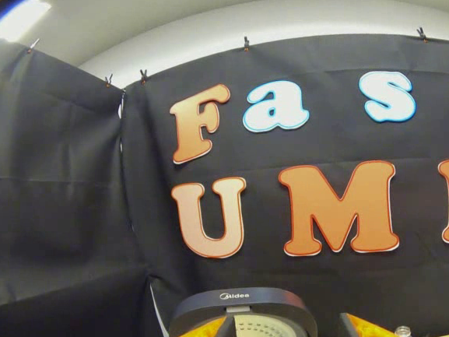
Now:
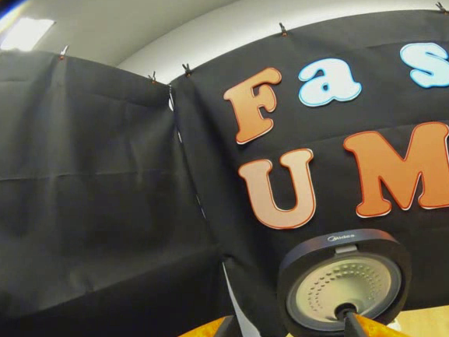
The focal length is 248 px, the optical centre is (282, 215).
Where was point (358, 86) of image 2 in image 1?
[306, 114]
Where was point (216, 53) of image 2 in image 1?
[176, 62]
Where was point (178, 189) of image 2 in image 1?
[110, 203]
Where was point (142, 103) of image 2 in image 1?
[90, 108]
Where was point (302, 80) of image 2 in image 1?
[250, 102]
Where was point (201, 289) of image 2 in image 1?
[126, 309]
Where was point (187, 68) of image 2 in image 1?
[144, 74]
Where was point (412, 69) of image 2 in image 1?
[368, 100]
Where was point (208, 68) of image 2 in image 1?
[163, 77]
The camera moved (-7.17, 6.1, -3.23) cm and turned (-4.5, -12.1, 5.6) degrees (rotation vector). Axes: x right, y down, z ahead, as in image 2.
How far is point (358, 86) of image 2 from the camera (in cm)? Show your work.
Match in image 1: (306, 114)
Lens distortion: too large to triangulate
Estimated depth ≈ 73.9 cm
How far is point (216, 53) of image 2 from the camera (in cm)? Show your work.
Match in image 1: (176, 62)
Lens distortion: too large to triangulate
Estimated depth ≈ 99.6 cm
